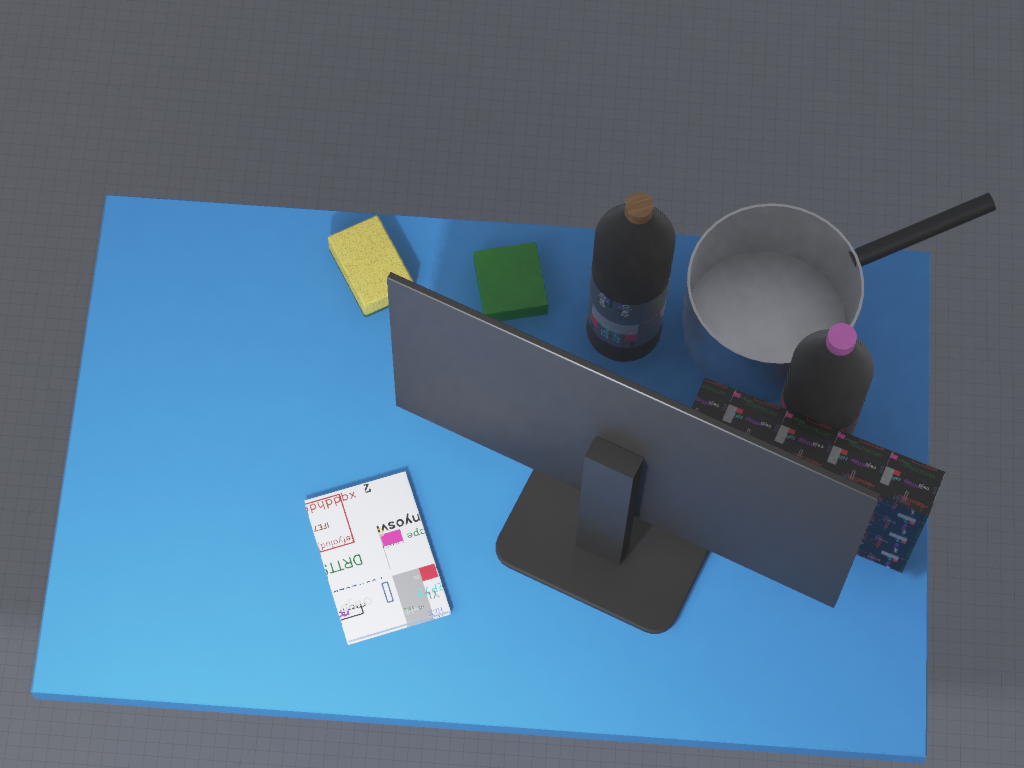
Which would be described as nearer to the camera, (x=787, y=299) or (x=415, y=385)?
(x=415, y=385)

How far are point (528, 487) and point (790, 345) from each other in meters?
0.355

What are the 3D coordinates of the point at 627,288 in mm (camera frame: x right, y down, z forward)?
(126, -104, 2791)

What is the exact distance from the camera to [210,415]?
293.8 cm

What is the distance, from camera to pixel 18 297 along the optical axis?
3.933m

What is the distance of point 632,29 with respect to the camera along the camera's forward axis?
4136 mm

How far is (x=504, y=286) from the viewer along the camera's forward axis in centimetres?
297.9

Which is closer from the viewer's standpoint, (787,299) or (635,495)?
(635,495)

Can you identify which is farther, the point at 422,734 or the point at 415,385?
the point at 422,734

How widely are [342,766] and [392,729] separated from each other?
0.292 ft

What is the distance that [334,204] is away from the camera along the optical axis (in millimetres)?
4003

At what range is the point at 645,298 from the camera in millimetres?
2819

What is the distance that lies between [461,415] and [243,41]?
1.524m

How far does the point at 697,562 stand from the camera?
286.4cm

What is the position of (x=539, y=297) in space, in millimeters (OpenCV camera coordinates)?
(32, -100, 2974)

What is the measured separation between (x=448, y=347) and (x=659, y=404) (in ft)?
0.818

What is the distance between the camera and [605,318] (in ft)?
9.456
